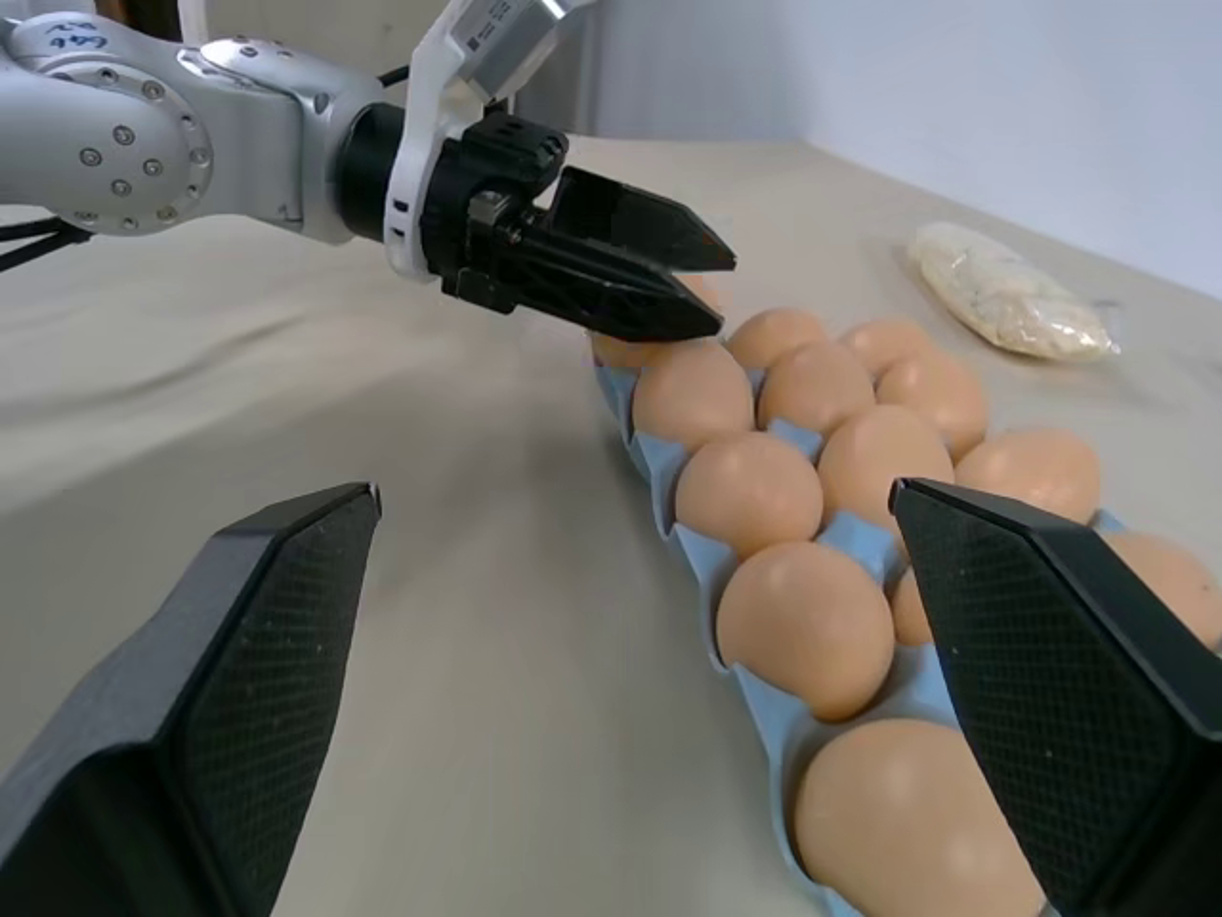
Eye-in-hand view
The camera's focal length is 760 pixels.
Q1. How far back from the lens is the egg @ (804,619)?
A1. Approximately 171 mm.

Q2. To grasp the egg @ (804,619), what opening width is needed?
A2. Around 41 mm across.

